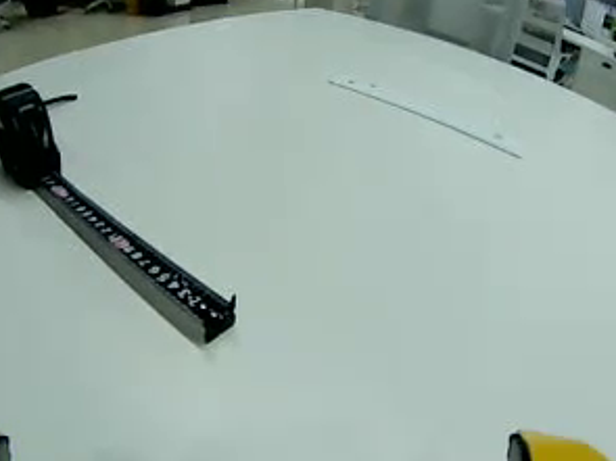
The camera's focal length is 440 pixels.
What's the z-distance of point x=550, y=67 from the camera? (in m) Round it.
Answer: 2.36 metres
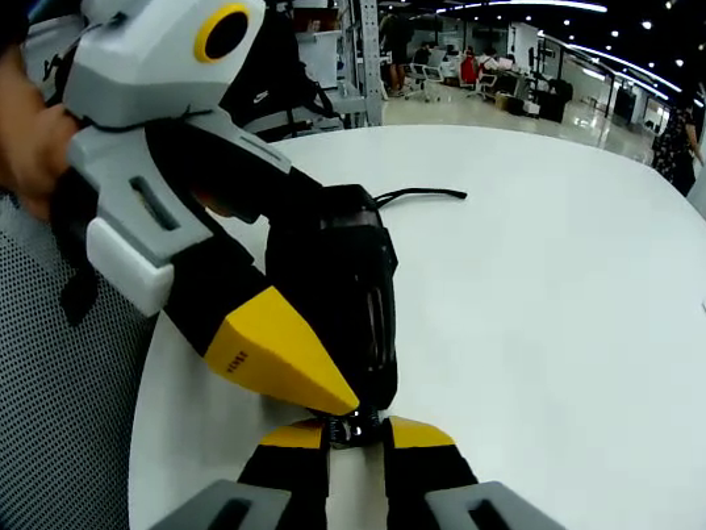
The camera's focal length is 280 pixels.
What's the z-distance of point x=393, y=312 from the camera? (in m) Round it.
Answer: 0.10 metres
